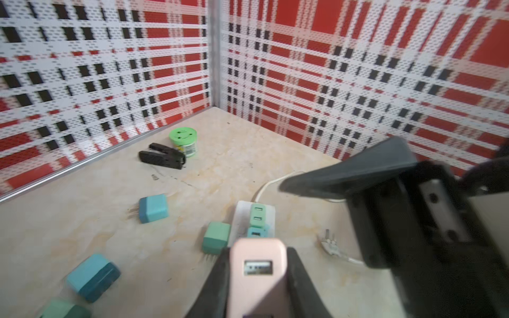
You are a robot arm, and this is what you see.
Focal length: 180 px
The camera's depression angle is 38 degrees.
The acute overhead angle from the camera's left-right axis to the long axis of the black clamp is 8 degrees.
